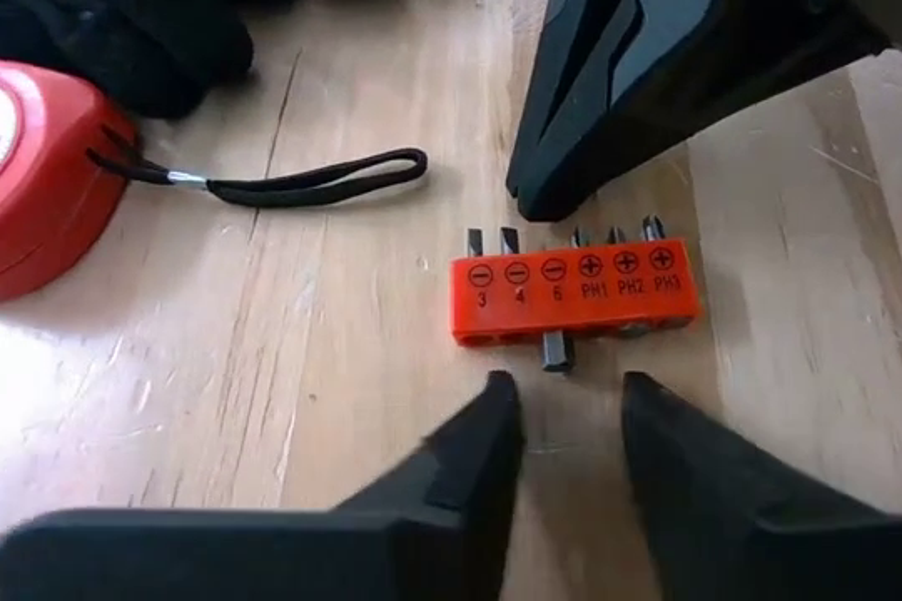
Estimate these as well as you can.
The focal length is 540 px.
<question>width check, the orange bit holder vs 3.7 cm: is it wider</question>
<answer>no</answer>
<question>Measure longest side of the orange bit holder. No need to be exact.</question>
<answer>5 cm</answer>
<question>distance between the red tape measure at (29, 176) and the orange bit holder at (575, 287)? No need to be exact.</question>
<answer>12 cm</answer>
